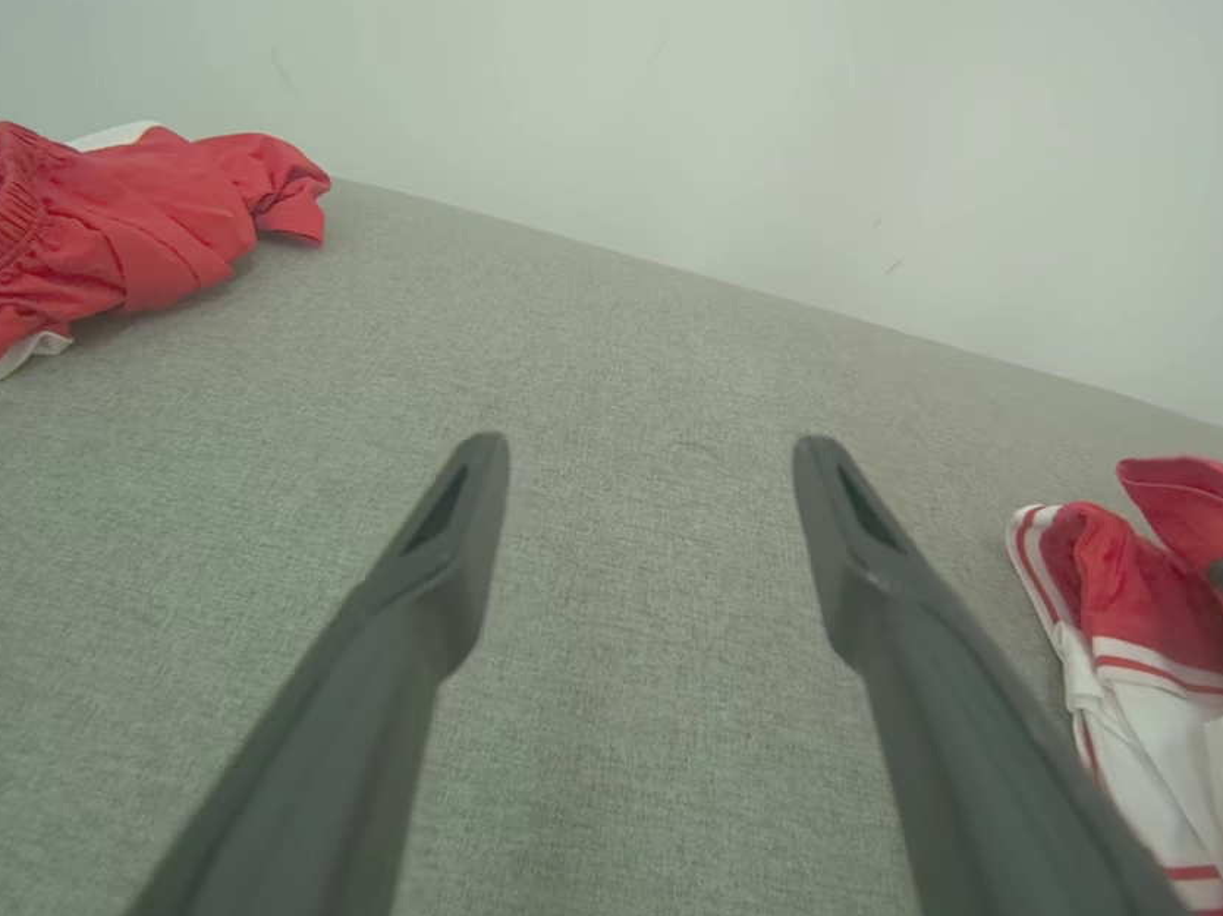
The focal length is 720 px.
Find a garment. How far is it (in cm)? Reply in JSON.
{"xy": [19, 233], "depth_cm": 24.7}
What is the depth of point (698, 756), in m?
0.204
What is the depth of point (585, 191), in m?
0.661
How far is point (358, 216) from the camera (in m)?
0.437
